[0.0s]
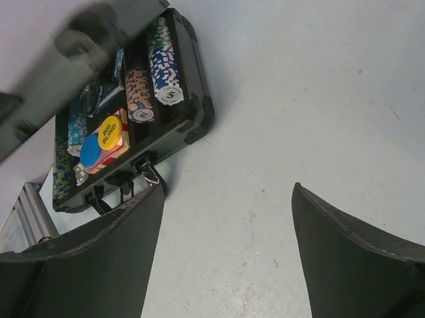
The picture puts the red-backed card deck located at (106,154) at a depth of 419 mm.
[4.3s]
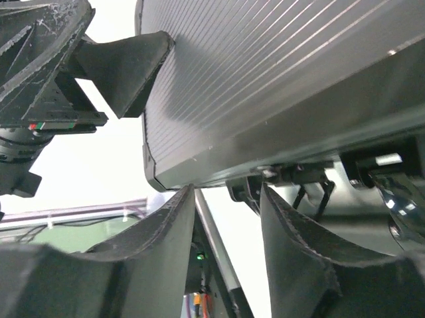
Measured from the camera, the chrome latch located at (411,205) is 119 mm away.
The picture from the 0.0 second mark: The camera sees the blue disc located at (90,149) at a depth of 442 mm.
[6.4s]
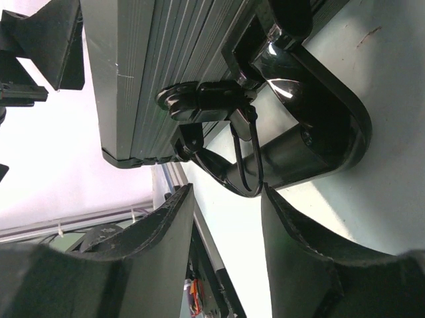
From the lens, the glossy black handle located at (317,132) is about 105 mm away.
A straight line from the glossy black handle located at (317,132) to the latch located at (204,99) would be 60 mm long.
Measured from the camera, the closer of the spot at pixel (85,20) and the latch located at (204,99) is the spot at pixel (85,20).
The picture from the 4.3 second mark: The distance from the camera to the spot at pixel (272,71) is 104 mm.
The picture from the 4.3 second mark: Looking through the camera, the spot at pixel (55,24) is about 152 mm away.
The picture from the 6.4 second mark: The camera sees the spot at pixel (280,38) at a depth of 84 mm.
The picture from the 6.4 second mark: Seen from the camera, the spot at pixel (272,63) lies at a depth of 97 mm.
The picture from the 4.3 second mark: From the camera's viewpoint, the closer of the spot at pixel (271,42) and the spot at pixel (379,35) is the spot at pixel (379,35).
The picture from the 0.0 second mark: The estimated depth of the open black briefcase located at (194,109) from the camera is 348 mm.
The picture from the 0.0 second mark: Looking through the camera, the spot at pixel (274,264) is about 287 mm away.
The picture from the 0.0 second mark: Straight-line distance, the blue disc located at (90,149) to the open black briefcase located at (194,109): 194 mm.
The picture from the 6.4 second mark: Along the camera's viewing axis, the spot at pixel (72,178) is 626 mm out.
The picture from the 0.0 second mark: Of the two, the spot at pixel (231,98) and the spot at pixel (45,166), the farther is the spot at pixel (45,166).
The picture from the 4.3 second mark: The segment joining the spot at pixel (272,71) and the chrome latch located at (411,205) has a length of 85 mm.
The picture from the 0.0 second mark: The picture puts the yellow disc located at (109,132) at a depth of 415 mm.
